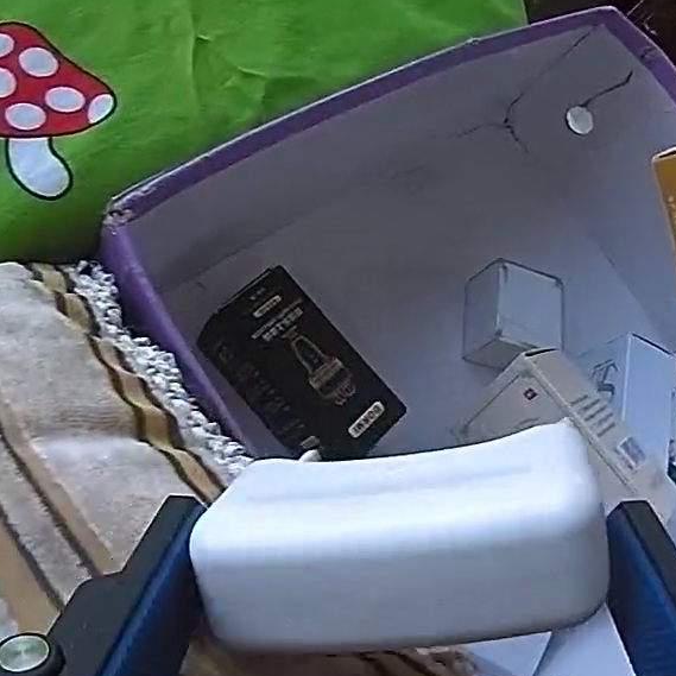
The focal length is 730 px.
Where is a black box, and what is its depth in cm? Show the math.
Position in the image: (269, 339)
Endpoints: (255, 414), (343, 336)
Size in the image = sqrt((343 - 255)^2 + (414 - 336)^2) = 118 px
True size: about 4.8 cm
Distance from the camera = focal length * true size / size in the image = 730 * 4.8 / 118 = 29.7 cm
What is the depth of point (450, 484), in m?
0.103
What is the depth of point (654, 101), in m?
0.381
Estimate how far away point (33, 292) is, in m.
0.168
